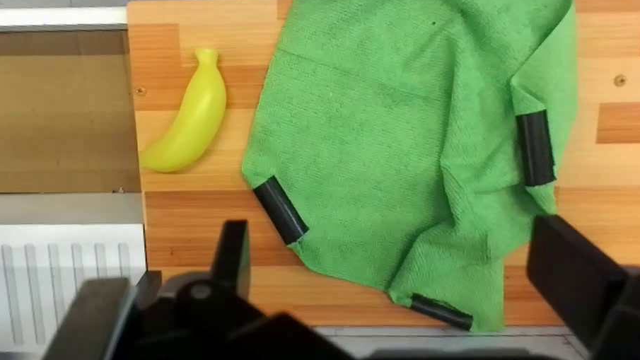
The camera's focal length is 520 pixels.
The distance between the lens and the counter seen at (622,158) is 36.7 centimeters.
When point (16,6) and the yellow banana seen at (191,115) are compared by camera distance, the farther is point (16,6).
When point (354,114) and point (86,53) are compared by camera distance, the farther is point (86,53).
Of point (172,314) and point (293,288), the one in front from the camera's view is point (172,314).
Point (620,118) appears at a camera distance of 36.1 centimeters.
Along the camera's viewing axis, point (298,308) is 40.1 centimeters out.
